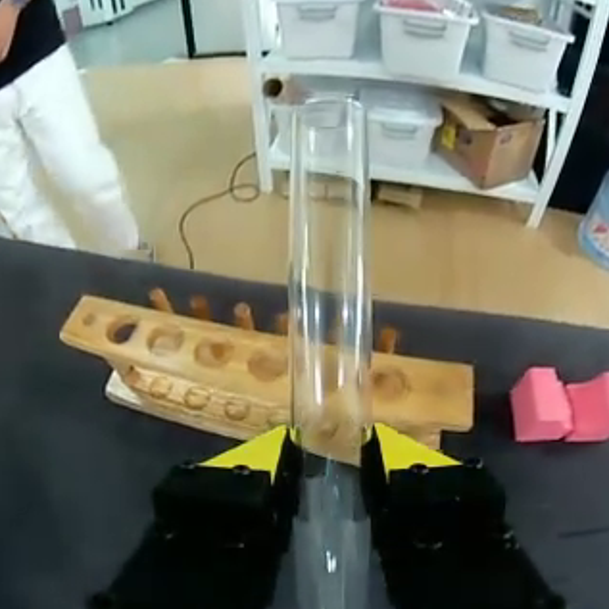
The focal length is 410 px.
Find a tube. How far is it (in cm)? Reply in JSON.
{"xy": [331, 300], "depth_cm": 11.0}
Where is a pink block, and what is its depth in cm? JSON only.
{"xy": [540, 400], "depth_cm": 24.0}
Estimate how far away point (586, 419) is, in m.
0.242
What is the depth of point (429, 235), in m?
1.519
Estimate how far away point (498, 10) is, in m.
1.123
